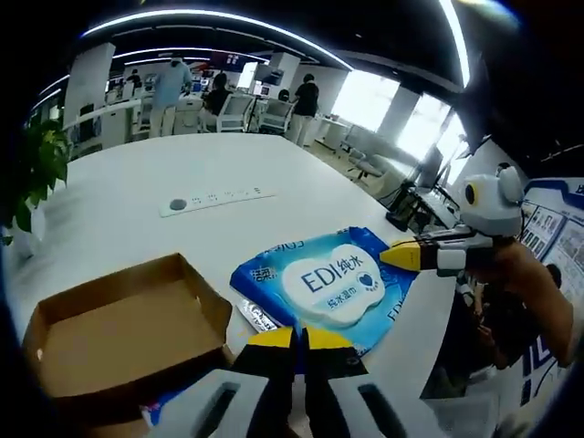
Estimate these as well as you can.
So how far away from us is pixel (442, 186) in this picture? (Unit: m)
around 1.328 m

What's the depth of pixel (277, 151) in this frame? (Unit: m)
around 0.792 m

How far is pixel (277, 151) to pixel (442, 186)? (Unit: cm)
around 145.9 cm

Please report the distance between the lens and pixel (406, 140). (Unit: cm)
around 338.7 cm

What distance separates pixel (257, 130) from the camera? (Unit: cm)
around 269.7 cm

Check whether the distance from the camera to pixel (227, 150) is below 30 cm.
nope

